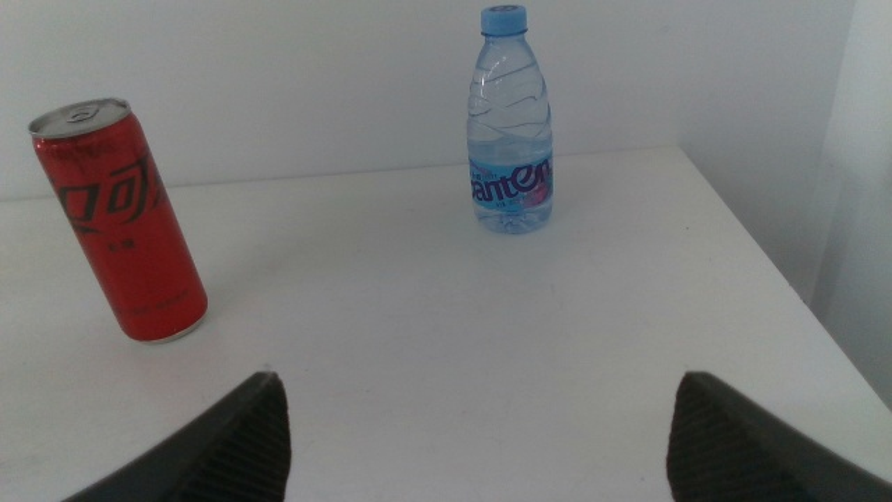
Input: Does the bottle lie closer than 10 centimetres to the tips of the claw? Reply YES or NO.
Output: NO
Input: How much should the hand move up or down, in its own frame, to line up with the red can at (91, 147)?
Output: up by 0.5 centimetres
Input: how far left or right do the fingers have to go to be in line with the red can
Output: left by 19.6 centimetres
